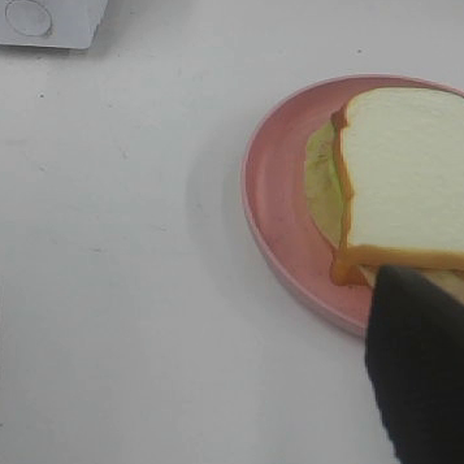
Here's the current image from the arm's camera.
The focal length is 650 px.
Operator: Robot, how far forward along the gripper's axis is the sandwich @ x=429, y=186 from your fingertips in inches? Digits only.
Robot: 9.8
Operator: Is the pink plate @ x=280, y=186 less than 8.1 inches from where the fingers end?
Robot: no
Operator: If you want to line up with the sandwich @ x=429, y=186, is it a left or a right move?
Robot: right
